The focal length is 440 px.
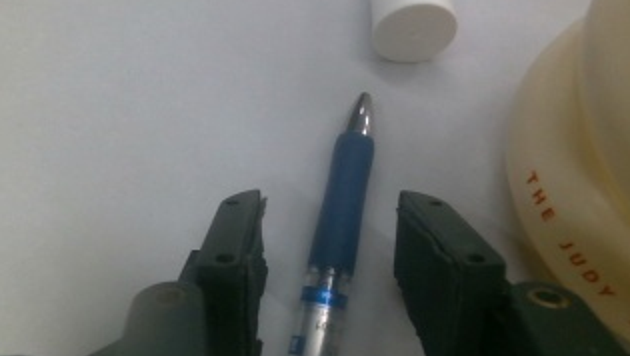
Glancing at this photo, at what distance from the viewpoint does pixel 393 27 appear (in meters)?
0.130

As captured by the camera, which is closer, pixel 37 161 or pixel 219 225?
pixel 219 225

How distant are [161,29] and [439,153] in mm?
99

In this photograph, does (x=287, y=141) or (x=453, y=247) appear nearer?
(x=453, y=247)

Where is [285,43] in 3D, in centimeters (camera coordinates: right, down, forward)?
(-1.0, -4.5, 14.5)

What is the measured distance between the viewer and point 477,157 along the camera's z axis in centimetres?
13.2

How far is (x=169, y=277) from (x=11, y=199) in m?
0.052

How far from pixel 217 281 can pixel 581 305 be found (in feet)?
0.185

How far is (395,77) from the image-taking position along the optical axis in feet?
0.467

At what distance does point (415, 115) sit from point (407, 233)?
57 millimetres

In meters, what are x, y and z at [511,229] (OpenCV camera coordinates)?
(0.055, 0.014, 0.124)

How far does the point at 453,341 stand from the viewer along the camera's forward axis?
7.3 cm

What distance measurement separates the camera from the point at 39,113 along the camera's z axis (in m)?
0.130

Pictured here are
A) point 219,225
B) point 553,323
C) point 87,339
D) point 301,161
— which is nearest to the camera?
point 553,323

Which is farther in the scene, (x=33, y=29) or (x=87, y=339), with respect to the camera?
(x=33, y=29)

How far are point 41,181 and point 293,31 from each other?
9.1 cm

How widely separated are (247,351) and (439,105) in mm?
97

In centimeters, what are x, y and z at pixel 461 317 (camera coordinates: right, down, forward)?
(2.4, 2.3, 7.2)

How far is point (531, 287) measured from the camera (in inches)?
2.79

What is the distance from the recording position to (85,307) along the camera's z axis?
0.108 meters

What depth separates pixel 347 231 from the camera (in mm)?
110

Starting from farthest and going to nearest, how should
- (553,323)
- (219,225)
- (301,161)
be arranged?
1. (301,161)
2. (219,225)
3. (553,323)

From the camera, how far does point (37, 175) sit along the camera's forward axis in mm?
122
